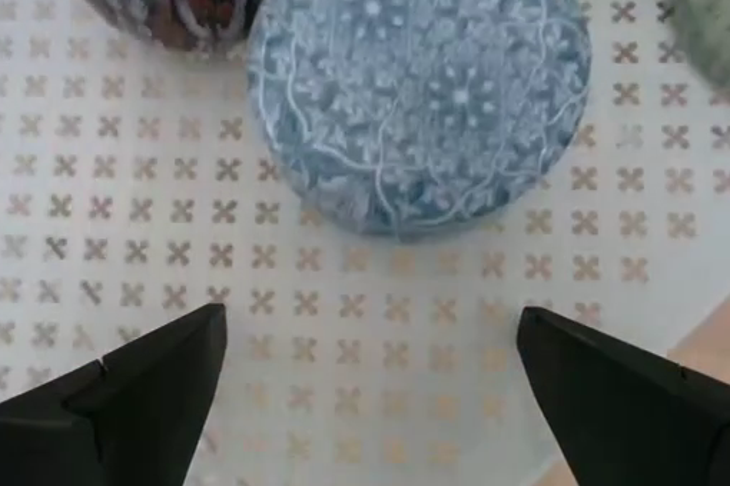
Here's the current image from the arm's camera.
**I need the distance from the fingertips to the patterned blue holder at pixel (420, 77). Answer in mm. Tell me briefly.**
Distance is 56 mm.

